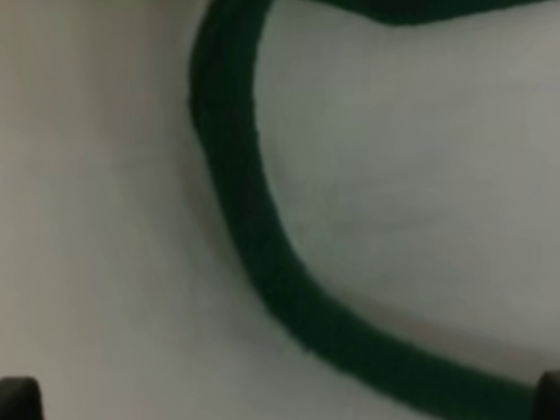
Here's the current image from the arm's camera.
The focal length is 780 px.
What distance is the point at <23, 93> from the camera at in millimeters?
about 214 mm
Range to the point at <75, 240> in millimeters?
about 219 mm
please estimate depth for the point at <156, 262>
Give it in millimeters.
about 217 mm
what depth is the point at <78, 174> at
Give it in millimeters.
about 216 mm
